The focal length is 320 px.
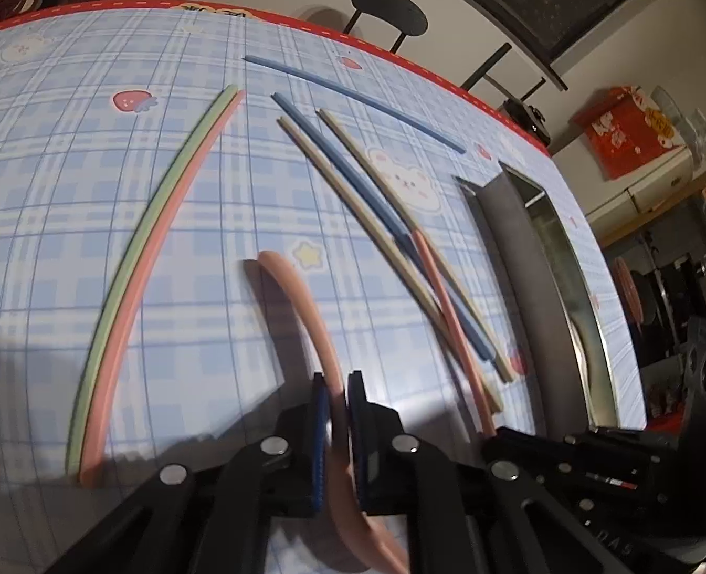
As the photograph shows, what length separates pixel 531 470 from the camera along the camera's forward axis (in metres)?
0.125

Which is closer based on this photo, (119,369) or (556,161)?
(119,369)

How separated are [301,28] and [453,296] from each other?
333 mm

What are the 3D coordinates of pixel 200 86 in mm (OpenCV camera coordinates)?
(-97, -133, 165)

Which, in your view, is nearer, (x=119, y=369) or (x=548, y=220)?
(x=119, y=369)

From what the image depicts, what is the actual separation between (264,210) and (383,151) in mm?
118

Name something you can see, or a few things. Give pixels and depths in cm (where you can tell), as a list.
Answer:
- chair [389, 16]
- pink spoon [306, 313]: 12.3 cm
- long blue chopstick [355, 96]: 24.1 cm

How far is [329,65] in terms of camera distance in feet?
0.832

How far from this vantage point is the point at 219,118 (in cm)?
15.9

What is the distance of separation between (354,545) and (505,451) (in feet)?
0.319

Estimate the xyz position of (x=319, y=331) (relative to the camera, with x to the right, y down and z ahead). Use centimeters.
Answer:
(-1.2, 1.7, 12.1)

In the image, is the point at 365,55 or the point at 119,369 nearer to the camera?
the point at 119,369

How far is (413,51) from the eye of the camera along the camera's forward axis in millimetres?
1025

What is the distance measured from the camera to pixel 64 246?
0.093m

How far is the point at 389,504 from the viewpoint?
0.209 ft

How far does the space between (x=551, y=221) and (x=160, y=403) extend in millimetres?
349

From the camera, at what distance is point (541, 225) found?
0.959ft

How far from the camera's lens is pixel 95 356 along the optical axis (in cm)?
8.7
